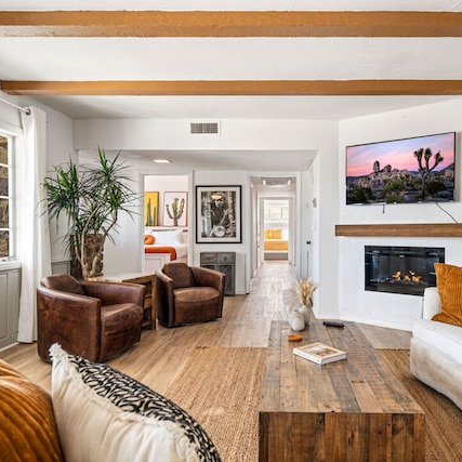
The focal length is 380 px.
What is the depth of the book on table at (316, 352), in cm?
215.4
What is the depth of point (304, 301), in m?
2.791
